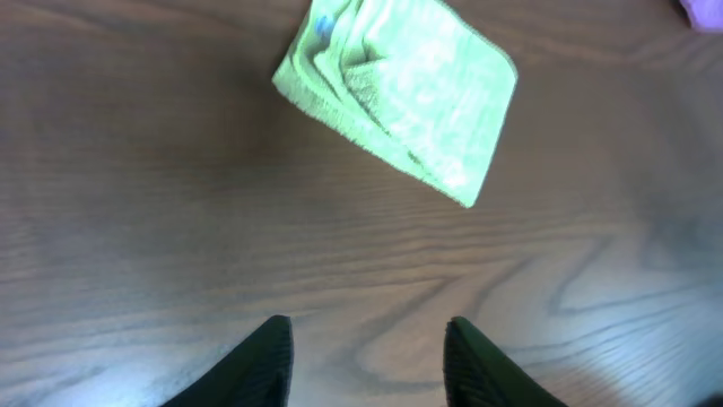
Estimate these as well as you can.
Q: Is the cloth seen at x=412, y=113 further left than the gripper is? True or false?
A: false
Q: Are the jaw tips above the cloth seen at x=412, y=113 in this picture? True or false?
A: false
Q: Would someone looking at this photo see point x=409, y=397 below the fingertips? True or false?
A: true
